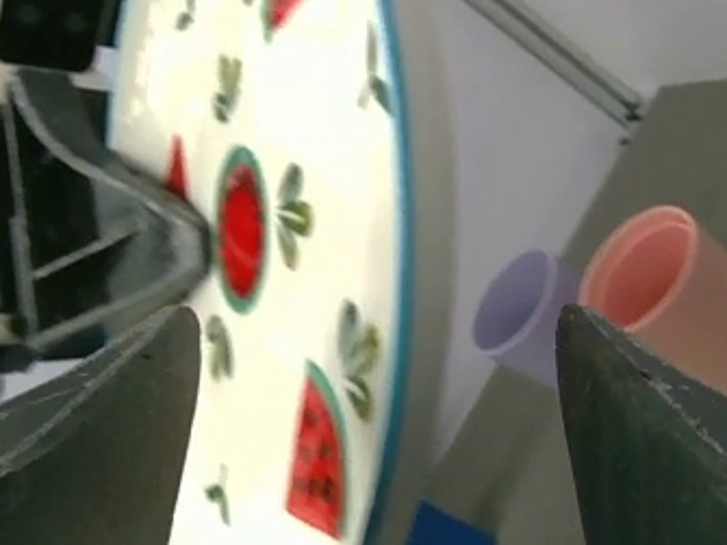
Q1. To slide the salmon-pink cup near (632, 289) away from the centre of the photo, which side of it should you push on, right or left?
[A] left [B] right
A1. A

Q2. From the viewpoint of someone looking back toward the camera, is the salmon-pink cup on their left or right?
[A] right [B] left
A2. B

